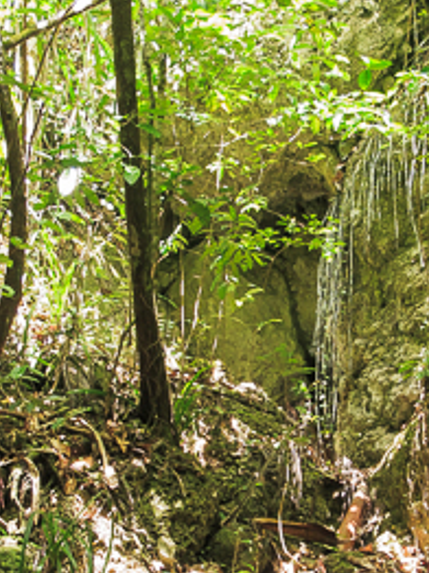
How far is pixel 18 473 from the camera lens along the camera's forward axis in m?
6.27

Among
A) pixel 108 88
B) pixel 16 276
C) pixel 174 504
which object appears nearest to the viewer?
pixel 16 276

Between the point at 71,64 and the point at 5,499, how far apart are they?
136 inches

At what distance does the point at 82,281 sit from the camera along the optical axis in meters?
8.37

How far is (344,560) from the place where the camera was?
5.97 meters

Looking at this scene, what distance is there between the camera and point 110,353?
776 centimetres

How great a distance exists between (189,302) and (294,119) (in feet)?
10.9

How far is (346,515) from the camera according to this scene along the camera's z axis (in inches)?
283

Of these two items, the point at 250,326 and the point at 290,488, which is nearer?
the point at 290,488

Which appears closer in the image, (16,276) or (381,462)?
(16,276)

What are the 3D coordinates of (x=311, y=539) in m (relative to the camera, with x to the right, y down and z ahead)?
(0.77, 1.97, 6.73)

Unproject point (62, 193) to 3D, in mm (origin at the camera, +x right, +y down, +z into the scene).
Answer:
(-944, -557, 5698)

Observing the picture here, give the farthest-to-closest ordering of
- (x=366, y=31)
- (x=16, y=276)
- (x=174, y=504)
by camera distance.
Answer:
(x=366, y=31), (x=174, y=504), (x=16, y=276)

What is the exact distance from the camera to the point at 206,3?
638cm

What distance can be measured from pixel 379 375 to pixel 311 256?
71.5 inches

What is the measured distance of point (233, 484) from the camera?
7.35 meters

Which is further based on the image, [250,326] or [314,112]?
[250,326]

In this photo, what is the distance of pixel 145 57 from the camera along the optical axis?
21.8ft

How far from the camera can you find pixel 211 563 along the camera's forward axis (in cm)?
647

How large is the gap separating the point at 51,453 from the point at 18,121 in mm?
2497

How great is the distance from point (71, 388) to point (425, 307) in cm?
329

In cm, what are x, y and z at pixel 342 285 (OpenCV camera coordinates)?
(124, 1, 871)

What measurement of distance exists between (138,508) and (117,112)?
121 inches
